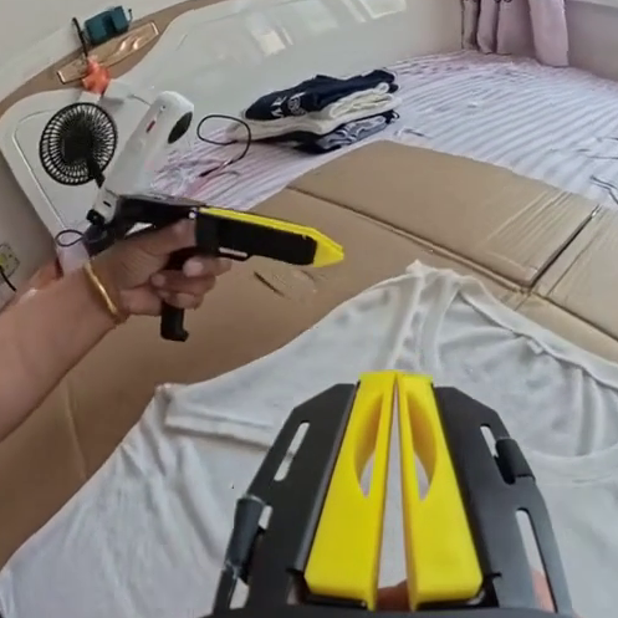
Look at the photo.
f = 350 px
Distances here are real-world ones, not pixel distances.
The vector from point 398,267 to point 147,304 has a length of 13.1in.
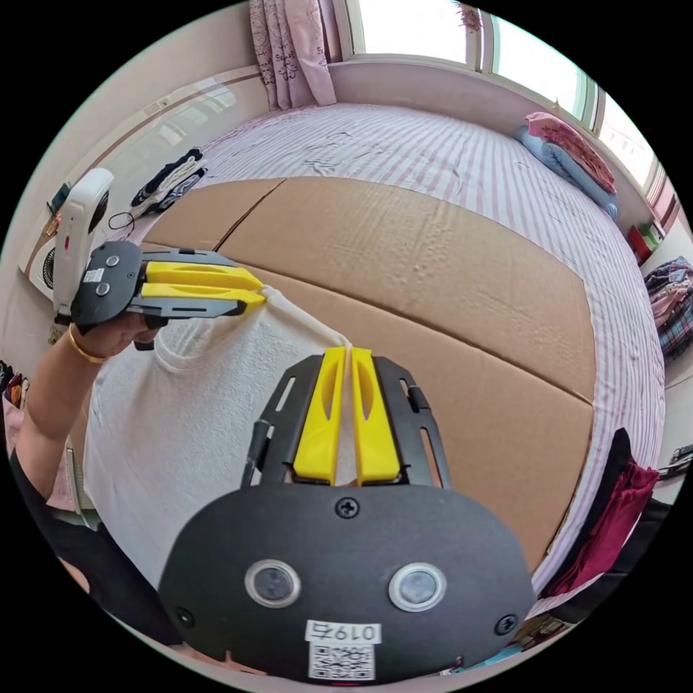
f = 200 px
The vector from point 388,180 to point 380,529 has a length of 25.3in.
